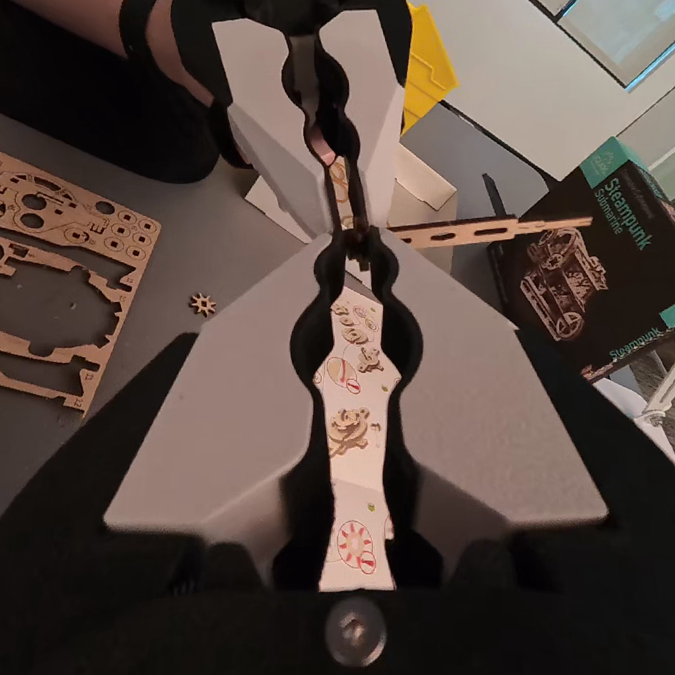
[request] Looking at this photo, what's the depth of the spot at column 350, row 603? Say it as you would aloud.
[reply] fifty-seven millimetres
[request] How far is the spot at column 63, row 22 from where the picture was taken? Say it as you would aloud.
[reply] three hundred four millimetres
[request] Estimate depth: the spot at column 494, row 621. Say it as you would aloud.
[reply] fifty-four millimetres
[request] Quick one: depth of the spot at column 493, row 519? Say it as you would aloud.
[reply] sixty-seven millimetres
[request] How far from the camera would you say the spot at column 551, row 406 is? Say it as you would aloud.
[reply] eighty millimetres
